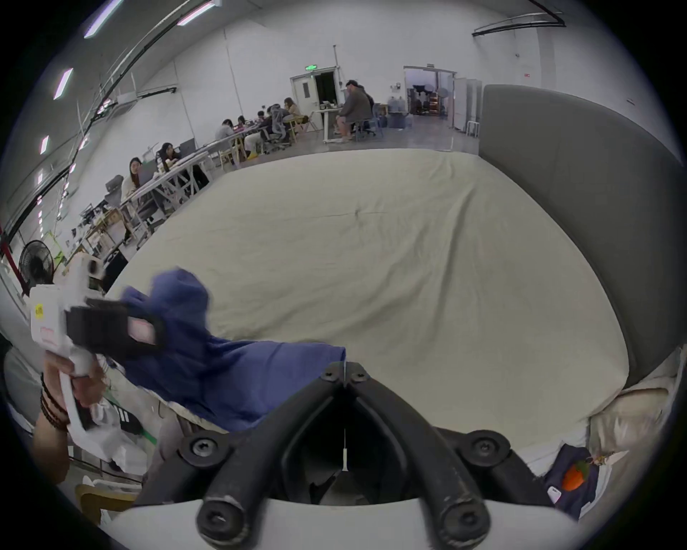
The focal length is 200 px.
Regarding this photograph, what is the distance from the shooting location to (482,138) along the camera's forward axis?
0.888 m

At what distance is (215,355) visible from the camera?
28.8cm

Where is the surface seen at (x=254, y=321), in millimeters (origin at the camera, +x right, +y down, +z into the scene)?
(-174, 91, 369)

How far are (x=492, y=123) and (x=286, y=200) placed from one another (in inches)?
48.23

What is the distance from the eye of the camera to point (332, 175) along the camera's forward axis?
2.829 ft

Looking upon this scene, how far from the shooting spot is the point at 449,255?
42.6 cm

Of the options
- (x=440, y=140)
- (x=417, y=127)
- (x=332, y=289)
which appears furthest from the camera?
(x=417, y=127)

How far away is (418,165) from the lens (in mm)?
859

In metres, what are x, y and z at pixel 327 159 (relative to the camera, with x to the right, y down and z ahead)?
(-0.094, -0.685, 1.084)

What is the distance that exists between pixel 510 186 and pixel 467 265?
0.688 meters

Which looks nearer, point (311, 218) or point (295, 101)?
point (311, 218)

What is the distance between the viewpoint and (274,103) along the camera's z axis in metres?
4.898

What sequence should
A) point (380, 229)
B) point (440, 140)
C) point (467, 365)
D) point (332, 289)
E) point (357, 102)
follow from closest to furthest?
1. point (467, 365)
2. point (332, 289)
3. point (380, 229)
4. point (357, 102)
5. point (440, 140)

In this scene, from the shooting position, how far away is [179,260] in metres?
0.581

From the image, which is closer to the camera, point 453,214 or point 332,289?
point 332,289

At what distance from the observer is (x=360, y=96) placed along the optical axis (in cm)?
282.4

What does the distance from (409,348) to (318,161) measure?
1145mm

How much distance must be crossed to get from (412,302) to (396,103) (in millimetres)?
6691

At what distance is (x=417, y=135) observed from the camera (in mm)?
4011

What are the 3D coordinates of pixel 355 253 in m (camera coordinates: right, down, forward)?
(0.029, -0.051, 0.469)

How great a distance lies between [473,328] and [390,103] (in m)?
6.715

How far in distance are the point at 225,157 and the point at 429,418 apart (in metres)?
6.027

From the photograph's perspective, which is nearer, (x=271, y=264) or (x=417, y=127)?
(x=271, y=264)
